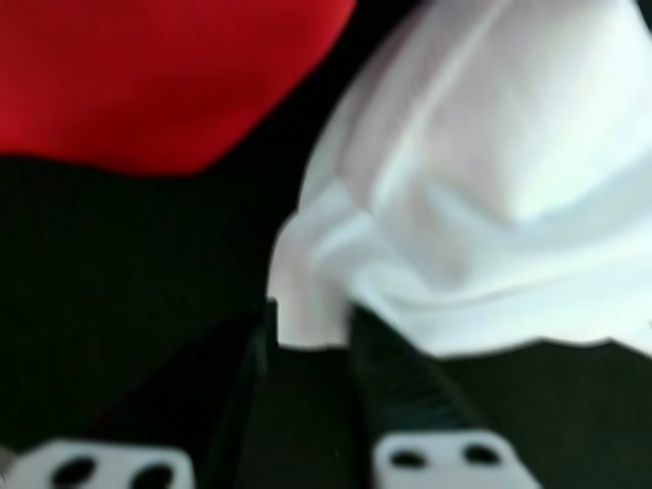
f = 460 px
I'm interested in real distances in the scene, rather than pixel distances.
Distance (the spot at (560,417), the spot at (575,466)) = 2.2 cm
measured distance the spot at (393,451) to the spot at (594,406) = 12.0 cm
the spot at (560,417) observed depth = 16.5 cm
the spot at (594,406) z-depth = 16.2 cm
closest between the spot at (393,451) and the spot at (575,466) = the spot at (393,451)
